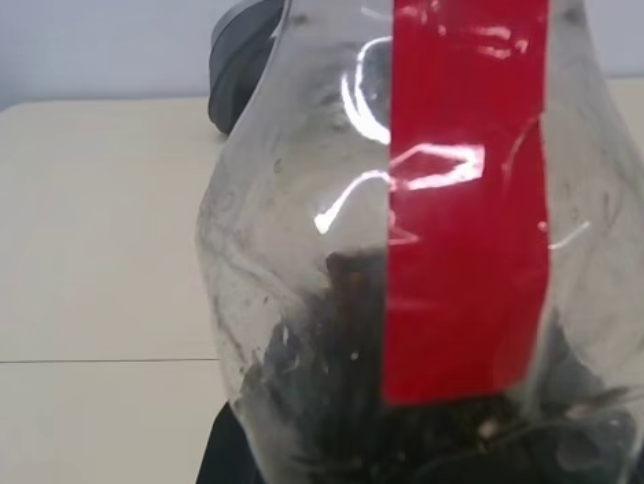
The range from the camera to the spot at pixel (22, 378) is 21.7 cm.
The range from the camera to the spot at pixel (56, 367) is 22.1 cm.
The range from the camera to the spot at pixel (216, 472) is 6.5 cm.
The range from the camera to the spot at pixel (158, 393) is 20.2 cm.
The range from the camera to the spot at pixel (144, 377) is 21.1 cm.
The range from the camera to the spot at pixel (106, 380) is 21.2 cm.
